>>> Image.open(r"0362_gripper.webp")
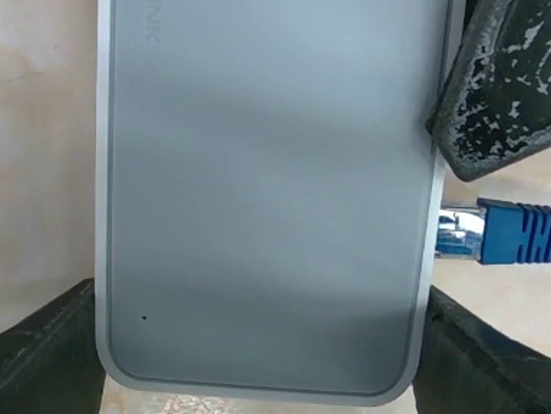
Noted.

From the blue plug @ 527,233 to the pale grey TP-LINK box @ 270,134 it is 2.4 in.
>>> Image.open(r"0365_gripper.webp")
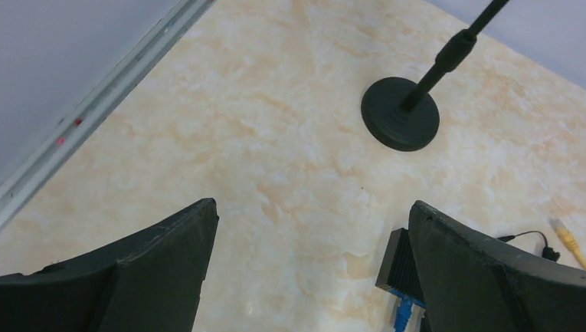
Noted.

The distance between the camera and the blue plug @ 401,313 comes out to 13.0 in.
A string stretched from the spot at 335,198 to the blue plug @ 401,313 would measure 5.5 in.
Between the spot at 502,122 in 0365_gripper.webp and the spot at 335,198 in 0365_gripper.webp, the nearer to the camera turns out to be the spot at 335,198 in 0365_gripper.webp.
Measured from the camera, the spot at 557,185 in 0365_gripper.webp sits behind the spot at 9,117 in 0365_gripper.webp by 3.7 in.
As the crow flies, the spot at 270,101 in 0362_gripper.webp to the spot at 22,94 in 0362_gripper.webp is 2.4 in.
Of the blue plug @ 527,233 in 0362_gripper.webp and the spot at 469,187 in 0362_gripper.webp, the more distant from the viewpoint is the spot at 469,187 in 0362_gripper.webp.
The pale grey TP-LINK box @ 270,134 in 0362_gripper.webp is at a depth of 4.8 in.
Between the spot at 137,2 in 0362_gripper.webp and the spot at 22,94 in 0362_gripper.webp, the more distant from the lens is the spot at 22,94 in 0362_gripper.webp.
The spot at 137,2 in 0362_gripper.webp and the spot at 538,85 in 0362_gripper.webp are 2.9 in apart.
